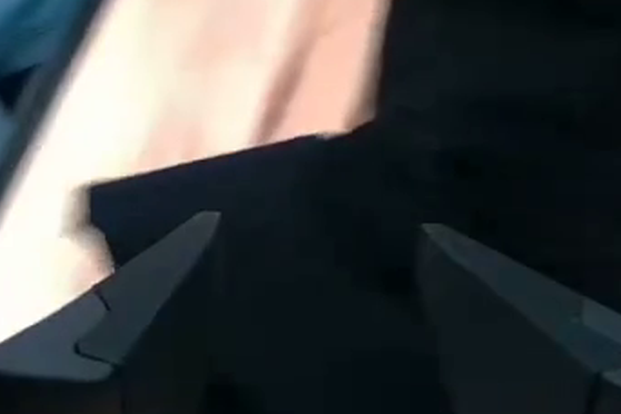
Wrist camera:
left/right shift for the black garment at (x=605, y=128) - 0.105 meters to the right
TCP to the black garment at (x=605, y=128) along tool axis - 0.093 meters
